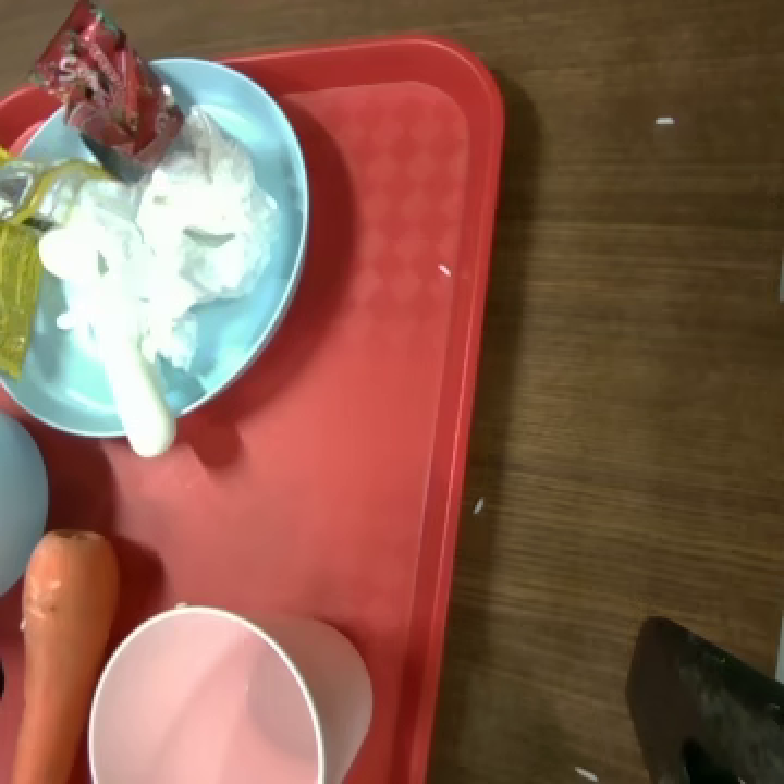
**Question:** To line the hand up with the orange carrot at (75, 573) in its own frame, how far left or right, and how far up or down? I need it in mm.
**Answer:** left by 95; down by 115

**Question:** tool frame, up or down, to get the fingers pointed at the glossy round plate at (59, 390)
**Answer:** down

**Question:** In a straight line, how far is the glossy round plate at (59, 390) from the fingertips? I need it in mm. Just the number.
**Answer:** 280

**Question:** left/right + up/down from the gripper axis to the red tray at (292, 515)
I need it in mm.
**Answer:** left by 7; down by 97

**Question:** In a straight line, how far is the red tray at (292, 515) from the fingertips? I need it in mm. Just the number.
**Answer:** 197

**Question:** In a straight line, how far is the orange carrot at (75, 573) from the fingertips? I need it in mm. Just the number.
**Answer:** 216

